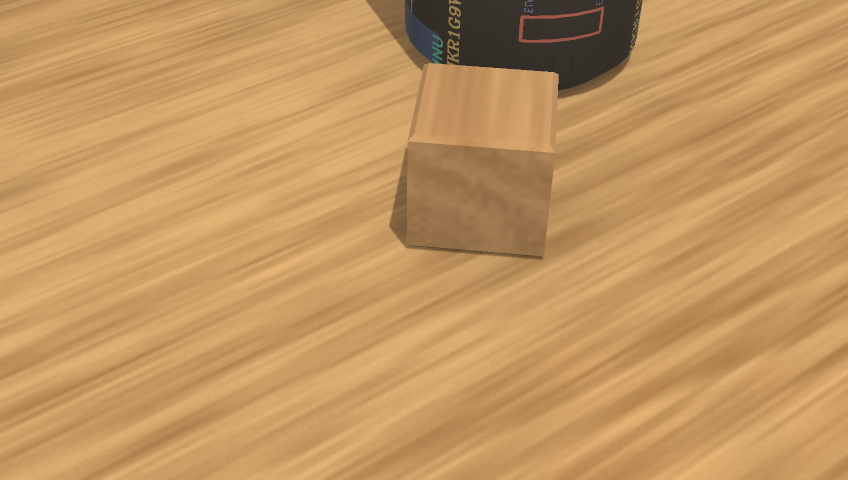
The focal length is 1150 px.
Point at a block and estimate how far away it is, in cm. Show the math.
Position in the image: (481, 159)
Endpoints: (472, 250), (488, 67)
Size in the image = sqrt((488 - 472)**2 + (250 - 67)**2) = 184 px
Physical size ~ 4.5 cm
Depth = focal length * physical size / size in the image = 1150 * 4.5 / 184 = 28.1 cm
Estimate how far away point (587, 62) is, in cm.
32.6
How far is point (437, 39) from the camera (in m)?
0.329
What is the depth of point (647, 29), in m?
0.365
